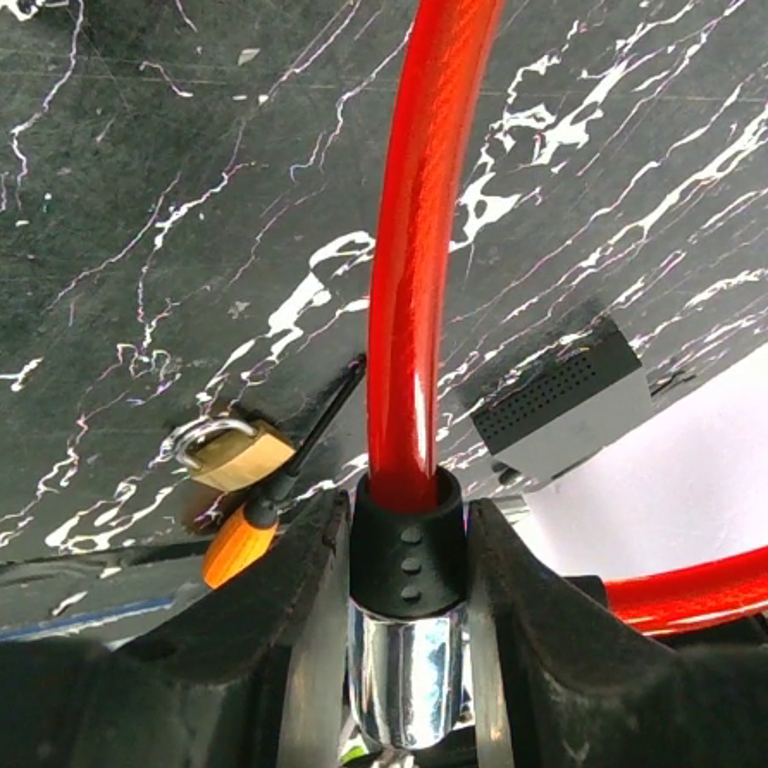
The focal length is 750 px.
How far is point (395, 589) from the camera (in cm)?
13.1
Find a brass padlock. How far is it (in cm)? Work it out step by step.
Location: (231, 452)
Opposite edges: (186, 467), (280, 435)
Size in the image = √((280 - 186)² + (467 - 435)²) = 99 px
Real size ≈ 3.9 cm
Depth = focal length · real size / size in the image = 750 · 3.9 / 99 = 29.5 cm
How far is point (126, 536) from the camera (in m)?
0.35
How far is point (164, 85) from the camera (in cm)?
14.8
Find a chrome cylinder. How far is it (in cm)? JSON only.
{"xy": [403, 653], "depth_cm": 13.7}
